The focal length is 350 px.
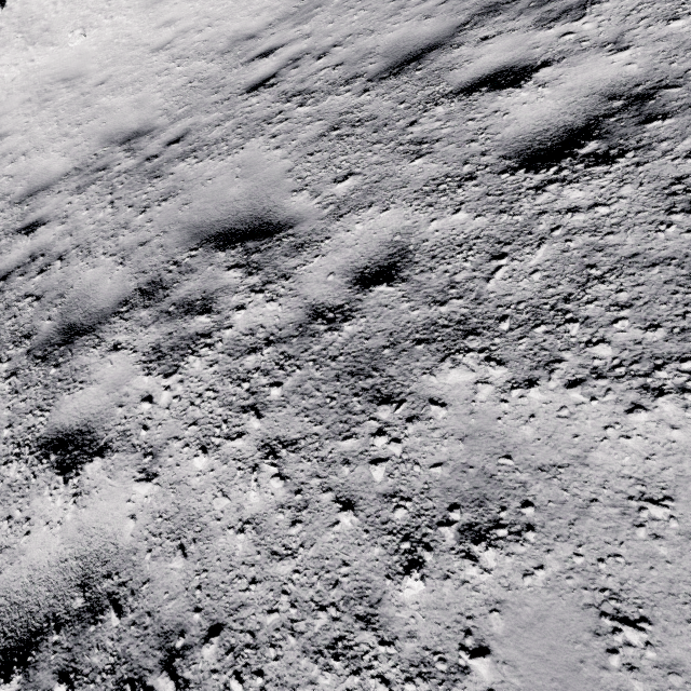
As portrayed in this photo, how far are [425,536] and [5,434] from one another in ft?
10.1

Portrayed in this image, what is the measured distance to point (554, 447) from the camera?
1.33m

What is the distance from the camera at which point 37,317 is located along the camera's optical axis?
3.30 meters

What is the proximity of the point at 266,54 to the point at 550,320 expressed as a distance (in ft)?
19.3

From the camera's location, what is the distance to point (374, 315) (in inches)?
78.0

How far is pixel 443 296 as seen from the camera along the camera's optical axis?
6.20 feet

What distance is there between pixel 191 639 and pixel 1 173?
8.13 m

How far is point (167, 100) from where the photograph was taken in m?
5.58

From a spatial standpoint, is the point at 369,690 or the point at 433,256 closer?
the point at 369,690

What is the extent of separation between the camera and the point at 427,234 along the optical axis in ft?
7.08

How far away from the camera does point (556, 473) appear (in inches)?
50.4

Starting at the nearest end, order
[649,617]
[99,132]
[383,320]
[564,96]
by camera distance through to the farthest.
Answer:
[649,617]
[383,320]
[564,96]
[99,132]

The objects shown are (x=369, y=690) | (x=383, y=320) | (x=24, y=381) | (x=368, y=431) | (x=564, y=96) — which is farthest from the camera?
(x=24, y=381)

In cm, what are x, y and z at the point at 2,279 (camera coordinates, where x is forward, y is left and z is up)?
(407, 403, 78)

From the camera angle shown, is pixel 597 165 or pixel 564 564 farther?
pixel 597 165

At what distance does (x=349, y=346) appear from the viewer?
193 cm

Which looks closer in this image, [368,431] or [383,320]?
[368,431]

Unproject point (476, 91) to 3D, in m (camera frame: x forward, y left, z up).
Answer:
(2.76, -1.05, 2.03)

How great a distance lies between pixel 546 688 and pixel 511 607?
0.20 metres

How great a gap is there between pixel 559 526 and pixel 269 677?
119cm

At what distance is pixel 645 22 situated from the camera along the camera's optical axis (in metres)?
2.45

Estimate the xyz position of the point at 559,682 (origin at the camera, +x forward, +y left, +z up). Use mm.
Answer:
(1009, -626, -985)

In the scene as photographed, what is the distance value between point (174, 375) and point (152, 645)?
4.55 feet
